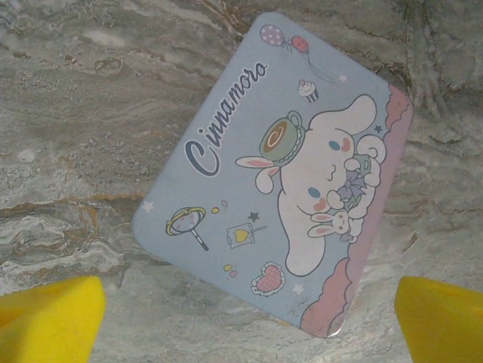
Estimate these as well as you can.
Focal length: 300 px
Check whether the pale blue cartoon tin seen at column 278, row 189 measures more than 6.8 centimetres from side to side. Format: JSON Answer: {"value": true}
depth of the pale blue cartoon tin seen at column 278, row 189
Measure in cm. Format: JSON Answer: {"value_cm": 17.2}
